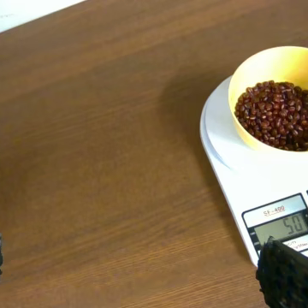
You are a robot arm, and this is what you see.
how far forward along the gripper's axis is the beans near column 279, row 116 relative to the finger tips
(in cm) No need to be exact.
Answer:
22 cm more.
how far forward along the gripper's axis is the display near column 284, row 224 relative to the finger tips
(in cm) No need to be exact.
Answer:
16 cm more.
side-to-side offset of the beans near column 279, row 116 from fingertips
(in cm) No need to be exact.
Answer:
Maybe 16 cm to the right.
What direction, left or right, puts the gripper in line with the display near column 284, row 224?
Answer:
The display near column 284, row 224? right.
